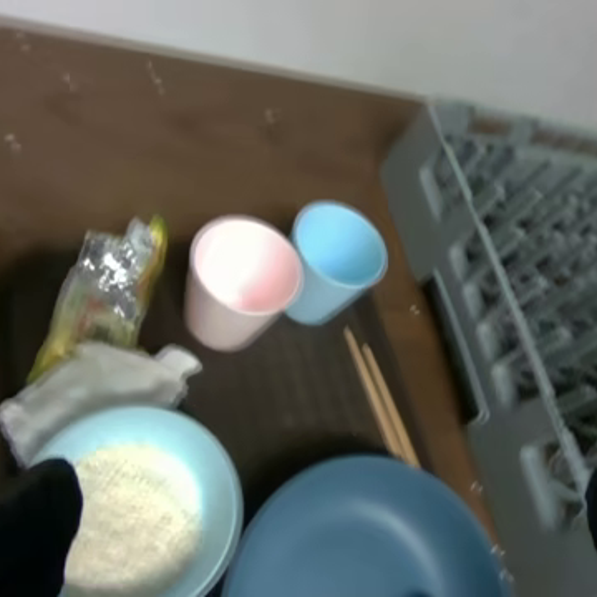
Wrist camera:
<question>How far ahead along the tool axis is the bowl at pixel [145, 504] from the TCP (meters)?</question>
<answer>Estimated 0.17 meters.</answer>
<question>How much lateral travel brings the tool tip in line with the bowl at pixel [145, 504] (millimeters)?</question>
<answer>Roughly 120 millimeters to the left for the bowl at pixel [145, 504].</answer>
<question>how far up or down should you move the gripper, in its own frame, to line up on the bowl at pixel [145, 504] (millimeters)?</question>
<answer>The TCP, moving up or down in the end effector's frame to center on the bowl at pixel [145, 504], needs to go 188 millimeters down.</answer>
